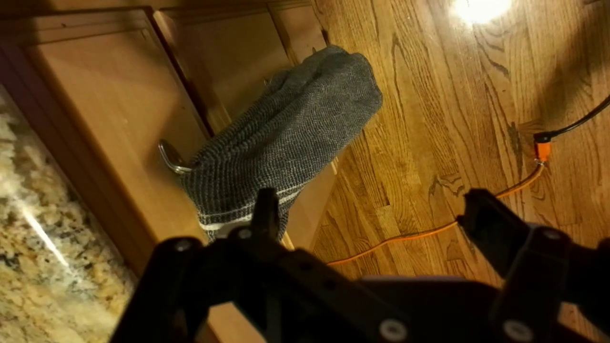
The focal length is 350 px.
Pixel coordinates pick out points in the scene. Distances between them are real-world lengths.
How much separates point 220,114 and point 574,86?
38.40 inches

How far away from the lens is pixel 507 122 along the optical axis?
993 mm

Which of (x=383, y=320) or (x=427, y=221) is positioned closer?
(x=383, y=320)

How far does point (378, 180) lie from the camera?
1.174 m

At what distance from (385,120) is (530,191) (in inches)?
19.18

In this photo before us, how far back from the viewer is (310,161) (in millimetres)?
358

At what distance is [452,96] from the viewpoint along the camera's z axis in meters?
1.001

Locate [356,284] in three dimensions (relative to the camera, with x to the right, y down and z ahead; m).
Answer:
(0.012, 0.028, 0.086)

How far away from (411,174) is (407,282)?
1.084 meters

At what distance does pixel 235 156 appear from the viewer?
0.278 m

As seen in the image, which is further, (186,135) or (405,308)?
(186,135)

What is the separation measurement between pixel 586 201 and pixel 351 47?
32.56 inches

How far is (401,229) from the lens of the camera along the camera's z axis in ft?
4.043

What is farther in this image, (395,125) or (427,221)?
(427,221)

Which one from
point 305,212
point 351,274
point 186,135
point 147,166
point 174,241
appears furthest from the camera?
point 351,274

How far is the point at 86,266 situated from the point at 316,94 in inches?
12.27

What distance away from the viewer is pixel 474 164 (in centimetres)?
106.6

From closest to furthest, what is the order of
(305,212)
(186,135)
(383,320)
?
(383,320) → (186,135) → (305,212)

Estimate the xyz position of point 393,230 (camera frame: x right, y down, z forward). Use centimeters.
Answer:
(30.9, 20.8, 124.2)

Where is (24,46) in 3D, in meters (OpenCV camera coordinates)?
(-0.159, -0.071, 0.197)

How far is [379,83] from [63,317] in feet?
3.229

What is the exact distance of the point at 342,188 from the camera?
48.18 inches

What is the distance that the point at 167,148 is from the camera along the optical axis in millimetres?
278
